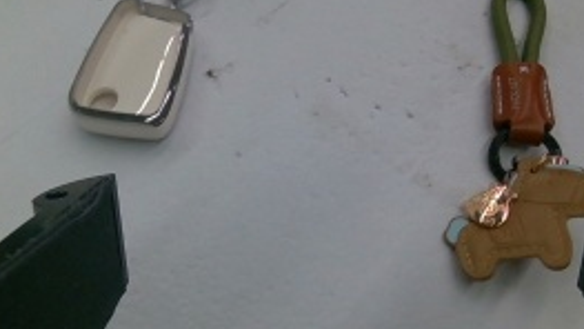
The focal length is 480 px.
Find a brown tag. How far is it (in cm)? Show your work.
Location: (525, 116)
Edge pixels: (495, 105), (550, 101)
Apparent size = sqrt((550 - 495)^2 + (105 - 101)^2) = 55 px
Physical size ≈ 2.2 cm
Depth = focal length * physical size / apparent size = 480 * 2.2 / 55 = 19.2 cm
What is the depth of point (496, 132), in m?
0.204
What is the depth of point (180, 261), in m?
0.169
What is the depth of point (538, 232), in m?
0.163
